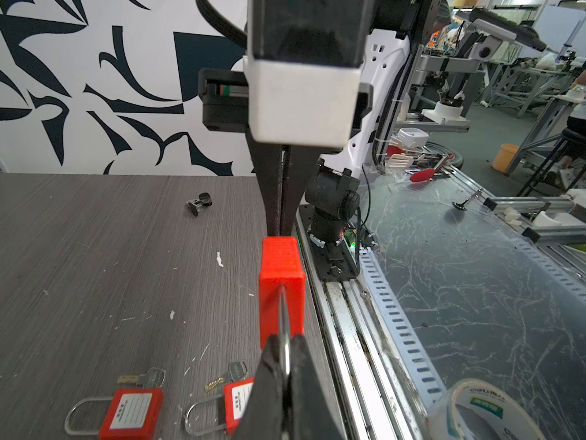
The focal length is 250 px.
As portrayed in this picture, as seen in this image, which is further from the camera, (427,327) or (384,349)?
(427,327)

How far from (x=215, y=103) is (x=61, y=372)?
352 millimetres

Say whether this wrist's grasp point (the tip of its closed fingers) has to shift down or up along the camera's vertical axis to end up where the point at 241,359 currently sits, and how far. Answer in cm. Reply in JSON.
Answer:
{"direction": "down", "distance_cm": 11.9}

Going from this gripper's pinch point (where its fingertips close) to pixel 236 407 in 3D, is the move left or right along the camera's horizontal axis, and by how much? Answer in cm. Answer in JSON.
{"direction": "left", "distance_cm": 5.6}

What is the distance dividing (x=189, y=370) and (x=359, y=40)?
0.351 m

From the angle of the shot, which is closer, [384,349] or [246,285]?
[384,349]

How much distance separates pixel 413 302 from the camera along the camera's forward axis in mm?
412

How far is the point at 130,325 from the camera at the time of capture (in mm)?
331

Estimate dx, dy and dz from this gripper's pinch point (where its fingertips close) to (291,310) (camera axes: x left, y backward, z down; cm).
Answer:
(-0.4, -1.5, -1.0)

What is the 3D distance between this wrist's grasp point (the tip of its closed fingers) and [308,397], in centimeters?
3.2

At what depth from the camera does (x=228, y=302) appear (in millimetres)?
375

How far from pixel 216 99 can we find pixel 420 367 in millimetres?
380

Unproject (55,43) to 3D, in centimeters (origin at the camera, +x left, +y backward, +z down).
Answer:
(49.8, -48.0, -34.4)

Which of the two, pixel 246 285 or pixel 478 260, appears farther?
pixel 478 260

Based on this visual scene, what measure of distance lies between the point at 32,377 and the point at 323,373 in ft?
1.112

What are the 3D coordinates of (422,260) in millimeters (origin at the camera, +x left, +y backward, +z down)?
(-250, -488, 71)

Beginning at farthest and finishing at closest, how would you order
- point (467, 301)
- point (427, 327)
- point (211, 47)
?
point (211, 47)
point (467, 301)
point (427, 327)

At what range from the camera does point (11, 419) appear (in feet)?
0.814

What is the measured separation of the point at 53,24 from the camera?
1.518 feet

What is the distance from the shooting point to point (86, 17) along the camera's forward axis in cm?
46.6

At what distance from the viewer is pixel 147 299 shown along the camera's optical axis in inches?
14.22

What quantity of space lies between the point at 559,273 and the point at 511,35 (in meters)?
0.442

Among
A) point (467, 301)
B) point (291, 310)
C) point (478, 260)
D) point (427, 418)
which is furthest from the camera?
point (478, 260)

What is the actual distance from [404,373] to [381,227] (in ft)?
0.934

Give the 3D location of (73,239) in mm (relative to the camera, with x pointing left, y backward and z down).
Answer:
(396, -429, 33)

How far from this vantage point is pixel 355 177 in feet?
1.320

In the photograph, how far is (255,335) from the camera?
0.343m
